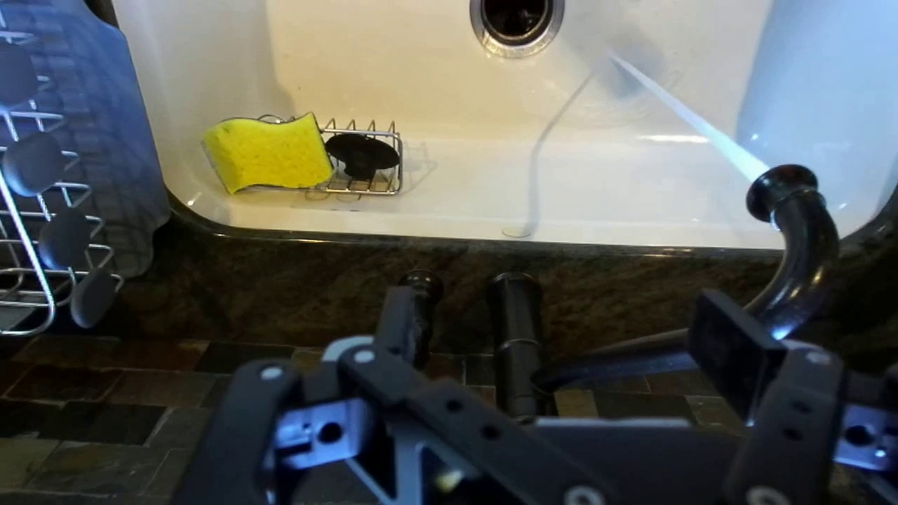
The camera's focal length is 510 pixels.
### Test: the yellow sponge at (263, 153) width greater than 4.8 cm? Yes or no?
Yes.

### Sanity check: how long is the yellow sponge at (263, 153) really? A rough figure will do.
Best guess, 12 cm.

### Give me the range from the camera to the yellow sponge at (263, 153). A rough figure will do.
Approximately 54 cm.

